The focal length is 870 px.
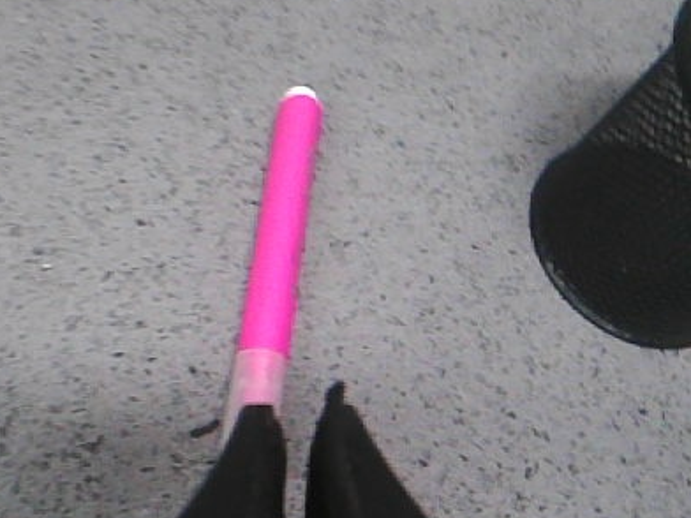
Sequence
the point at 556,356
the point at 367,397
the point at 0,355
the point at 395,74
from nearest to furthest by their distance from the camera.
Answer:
the point at 0,355 < the point at 367,397 < the point at 556,356 < the point at 395,74

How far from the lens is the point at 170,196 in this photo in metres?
0.278

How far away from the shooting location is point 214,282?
27.0 cm

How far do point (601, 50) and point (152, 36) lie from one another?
0.589ft

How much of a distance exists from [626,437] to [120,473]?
6.20 inches

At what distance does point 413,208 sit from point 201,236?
74 millimetres

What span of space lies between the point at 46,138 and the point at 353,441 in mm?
202

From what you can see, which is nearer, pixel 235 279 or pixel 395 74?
pixel 235 279

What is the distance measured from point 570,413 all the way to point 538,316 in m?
0.033

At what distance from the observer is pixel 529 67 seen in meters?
0.341

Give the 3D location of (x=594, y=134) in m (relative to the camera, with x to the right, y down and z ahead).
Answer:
(0.080, -0.040, 0.283)

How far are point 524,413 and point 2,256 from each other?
167 mm

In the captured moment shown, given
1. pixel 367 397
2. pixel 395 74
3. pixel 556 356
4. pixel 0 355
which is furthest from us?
pixel 395 74

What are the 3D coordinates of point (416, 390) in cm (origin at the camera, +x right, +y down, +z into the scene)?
(2.2, 4.1, 27.3)

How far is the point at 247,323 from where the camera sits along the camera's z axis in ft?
0.842

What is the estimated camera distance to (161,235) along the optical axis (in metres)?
0.272

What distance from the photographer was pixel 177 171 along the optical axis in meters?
0.283

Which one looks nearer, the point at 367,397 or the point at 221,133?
the point at 367,397

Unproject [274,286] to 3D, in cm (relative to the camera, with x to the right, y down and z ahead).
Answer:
(-2.1, 0.8, 26.0)

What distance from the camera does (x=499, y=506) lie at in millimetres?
265

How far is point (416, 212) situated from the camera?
300 millimetres

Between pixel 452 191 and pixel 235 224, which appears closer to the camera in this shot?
pixel 235 224

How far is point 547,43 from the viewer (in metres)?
0.349
